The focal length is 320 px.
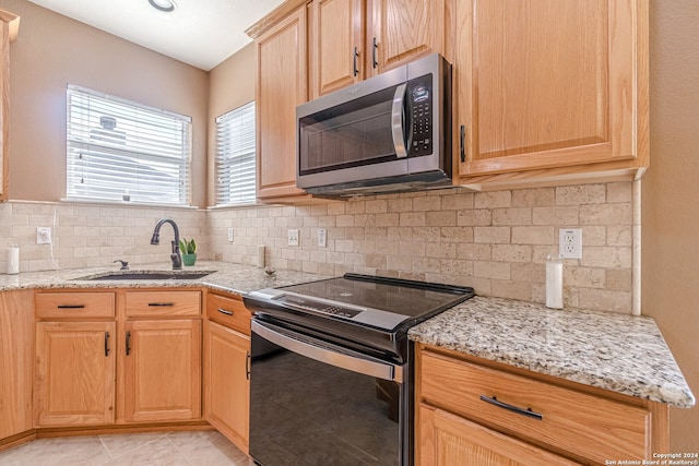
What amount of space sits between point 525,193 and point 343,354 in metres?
0.99

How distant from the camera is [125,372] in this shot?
184cm

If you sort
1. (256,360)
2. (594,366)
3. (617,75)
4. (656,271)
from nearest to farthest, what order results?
1. (594,366)
2. (617,75)
3. (656,271)
4. (256,360)

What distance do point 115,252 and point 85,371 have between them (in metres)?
1.02

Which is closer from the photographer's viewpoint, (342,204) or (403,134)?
(403,134)

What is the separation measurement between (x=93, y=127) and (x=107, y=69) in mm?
476

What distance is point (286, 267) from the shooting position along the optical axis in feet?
7.66

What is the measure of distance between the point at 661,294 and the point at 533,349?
66 centimetres

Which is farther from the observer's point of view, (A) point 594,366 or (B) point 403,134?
(B) point 403,134

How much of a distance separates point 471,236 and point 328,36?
49.3 inches

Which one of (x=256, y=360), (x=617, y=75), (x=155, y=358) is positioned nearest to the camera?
(x=617, y=75)

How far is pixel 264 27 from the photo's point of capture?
2.00m

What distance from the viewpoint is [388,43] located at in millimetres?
1409

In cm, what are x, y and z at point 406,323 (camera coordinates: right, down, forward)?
(18, 29, 101)

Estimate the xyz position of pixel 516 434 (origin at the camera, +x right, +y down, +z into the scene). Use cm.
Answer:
(43, 52, 81)

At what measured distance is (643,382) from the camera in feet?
2.11

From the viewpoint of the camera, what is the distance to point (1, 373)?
1670mm

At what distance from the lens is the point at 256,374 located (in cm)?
148

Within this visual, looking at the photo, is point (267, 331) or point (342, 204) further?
point (342, 204)

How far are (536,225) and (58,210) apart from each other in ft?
9.87

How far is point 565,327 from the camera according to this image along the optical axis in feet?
3.25

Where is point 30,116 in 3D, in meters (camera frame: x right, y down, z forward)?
(-2.16, -0.79, 2.16)

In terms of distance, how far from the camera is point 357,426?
1.09m
